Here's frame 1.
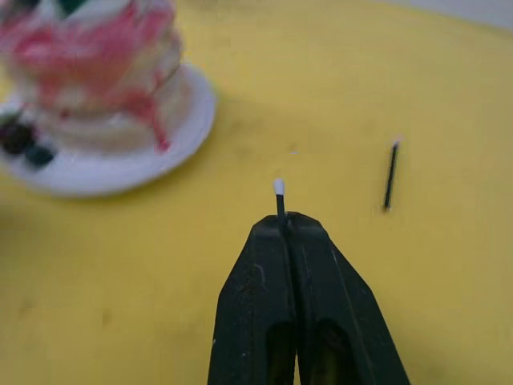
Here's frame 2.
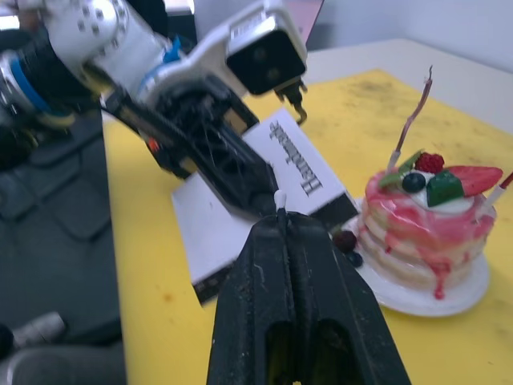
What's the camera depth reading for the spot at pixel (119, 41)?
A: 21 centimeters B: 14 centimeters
A
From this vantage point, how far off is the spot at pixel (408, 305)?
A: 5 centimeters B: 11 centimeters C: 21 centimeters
C
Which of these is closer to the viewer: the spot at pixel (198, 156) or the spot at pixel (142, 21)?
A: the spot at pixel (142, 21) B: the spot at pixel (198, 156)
B
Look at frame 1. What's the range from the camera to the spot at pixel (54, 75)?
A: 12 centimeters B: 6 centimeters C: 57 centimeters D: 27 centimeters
A
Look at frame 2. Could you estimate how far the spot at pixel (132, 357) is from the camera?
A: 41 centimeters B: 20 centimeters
B
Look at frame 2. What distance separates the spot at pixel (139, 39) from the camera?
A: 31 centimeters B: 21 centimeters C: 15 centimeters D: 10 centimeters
B
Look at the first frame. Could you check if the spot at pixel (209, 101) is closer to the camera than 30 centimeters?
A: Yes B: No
A
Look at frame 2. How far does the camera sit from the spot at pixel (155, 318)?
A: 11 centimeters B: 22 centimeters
B
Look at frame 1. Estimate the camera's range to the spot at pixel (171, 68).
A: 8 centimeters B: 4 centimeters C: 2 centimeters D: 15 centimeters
D
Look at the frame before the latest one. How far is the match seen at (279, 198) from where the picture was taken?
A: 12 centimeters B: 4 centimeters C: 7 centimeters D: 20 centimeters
A
